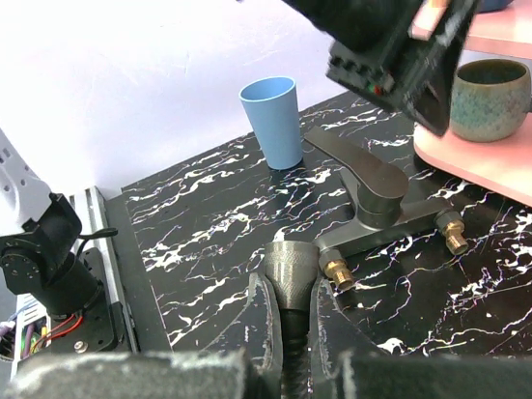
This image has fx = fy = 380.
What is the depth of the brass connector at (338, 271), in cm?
41.6
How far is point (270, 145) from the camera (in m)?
0.594
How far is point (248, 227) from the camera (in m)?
0.536
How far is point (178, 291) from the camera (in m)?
0.471
